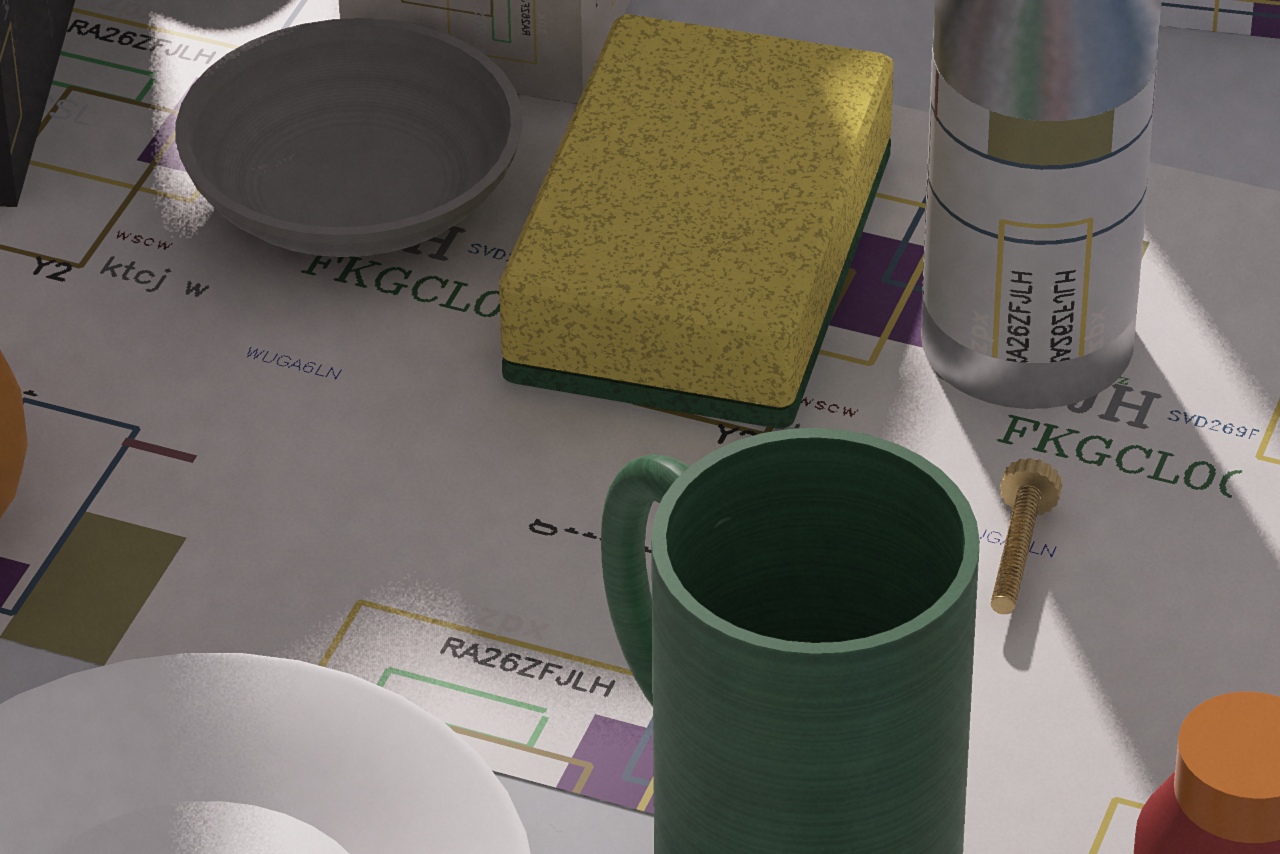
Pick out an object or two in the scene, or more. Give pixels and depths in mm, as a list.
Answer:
- bolt [1026, 501]: 1153 mm
- mug [793, 707]: 984 mm

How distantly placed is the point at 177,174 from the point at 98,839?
0.239 metres

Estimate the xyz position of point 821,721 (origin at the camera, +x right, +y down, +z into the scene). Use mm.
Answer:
(37, 60, 986)

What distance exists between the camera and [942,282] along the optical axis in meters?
1.182

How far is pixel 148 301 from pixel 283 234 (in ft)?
0.134

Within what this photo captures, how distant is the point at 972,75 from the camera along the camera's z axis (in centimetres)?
113.2

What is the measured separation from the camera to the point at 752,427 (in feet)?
3.898

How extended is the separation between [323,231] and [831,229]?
0.414 feet

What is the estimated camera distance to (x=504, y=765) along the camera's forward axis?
1.104 m

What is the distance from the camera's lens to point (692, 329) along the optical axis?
1.172 m

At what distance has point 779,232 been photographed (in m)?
1.193

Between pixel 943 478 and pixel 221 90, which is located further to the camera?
pixel 221 90

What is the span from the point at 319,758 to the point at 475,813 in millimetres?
42

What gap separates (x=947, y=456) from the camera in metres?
1.180

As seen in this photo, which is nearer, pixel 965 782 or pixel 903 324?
pixel 965 782

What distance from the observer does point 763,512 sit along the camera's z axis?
103.3 centimetres

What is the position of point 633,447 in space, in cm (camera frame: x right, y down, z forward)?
(-0.2, 0.5, 118.3)

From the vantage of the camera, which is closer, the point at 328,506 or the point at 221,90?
the point at 328,506
